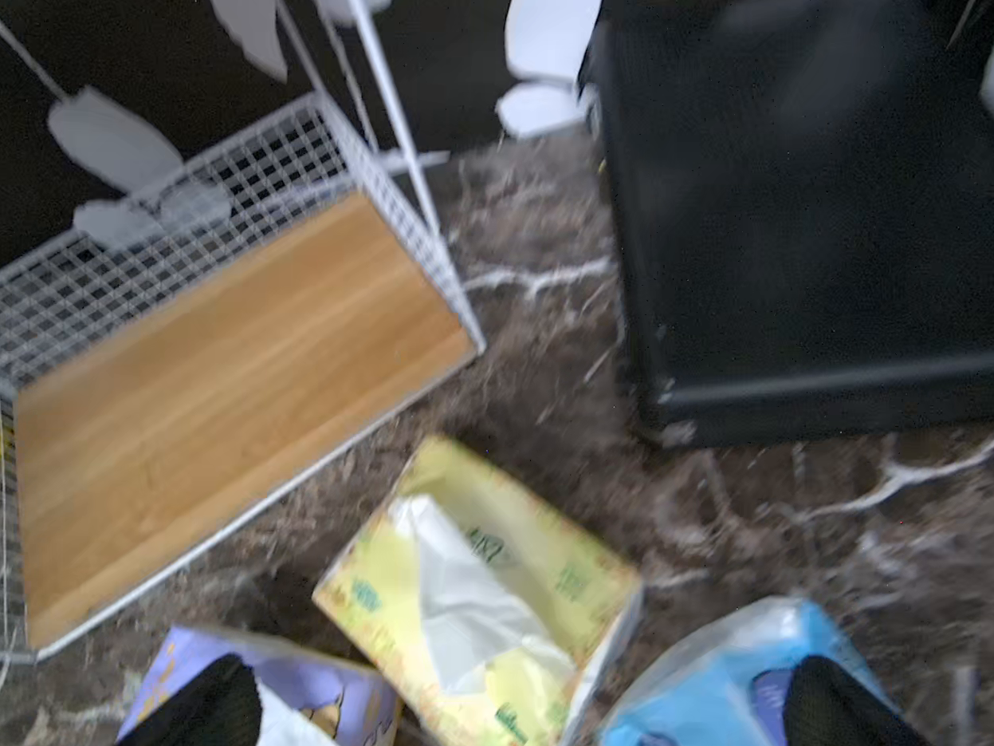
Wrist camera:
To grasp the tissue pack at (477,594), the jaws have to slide left.
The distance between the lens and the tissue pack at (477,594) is 22.0 cm.
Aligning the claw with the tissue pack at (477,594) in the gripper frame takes 1.7 cm left and 8.7 cm down.
